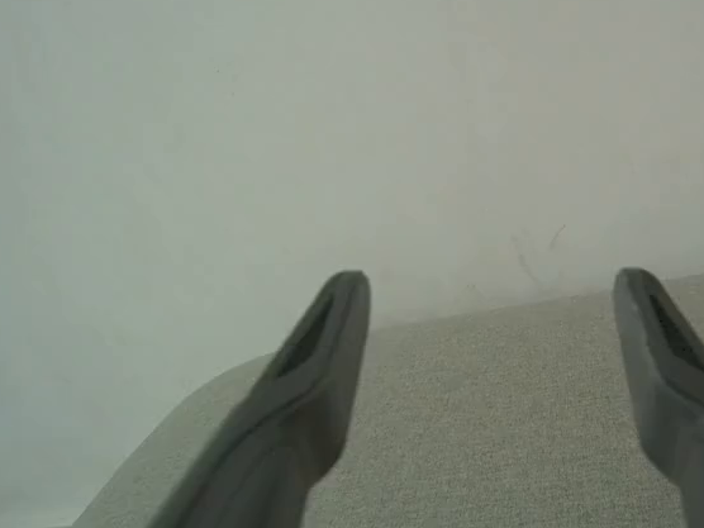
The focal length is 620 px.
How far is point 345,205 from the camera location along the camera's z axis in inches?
25.05

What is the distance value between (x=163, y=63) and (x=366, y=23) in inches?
7.74

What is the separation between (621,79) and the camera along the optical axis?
0.481 metres

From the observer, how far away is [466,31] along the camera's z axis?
1.648 ft

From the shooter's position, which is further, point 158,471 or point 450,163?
point 450,163

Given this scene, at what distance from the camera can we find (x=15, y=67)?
65.4 cm

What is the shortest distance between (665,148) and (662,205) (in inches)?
2.29

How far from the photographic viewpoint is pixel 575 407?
13.11 inches

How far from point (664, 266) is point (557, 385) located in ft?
0.919

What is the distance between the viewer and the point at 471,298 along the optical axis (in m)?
0.652

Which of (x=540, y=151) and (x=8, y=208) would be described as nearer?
(x=540, y=151)

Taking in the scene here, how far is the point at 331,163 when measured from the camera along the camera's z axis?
0.614 metres

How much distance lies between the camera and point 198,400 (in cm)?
57.3

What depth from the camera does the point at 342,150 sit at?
60.3 centimetres

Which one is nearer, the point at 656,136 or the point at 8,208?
the point at 656,136

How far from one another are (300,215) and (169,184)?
0.133 m

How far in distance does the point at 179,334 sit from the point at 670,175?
57.0 cm

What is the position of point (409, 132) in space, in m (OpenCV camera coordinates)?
(0.051, -0.121, 0.571)

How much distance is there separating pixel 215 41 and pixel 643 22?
0.374 m

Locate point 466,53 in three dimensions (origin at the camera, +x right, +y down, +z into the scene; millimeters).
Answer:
(94, -179, 512)

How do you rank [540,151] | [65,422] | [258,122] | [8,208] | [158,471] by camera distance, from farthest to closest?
[65,422]
[8,208]
[258,122]
[540,151]
[158,471]

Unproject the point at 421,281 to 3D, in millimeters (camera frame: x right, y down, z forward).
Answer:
(72, 20, 661)

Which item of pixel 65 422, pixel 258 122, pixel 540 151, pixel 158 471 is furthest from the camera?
pixel 65 422
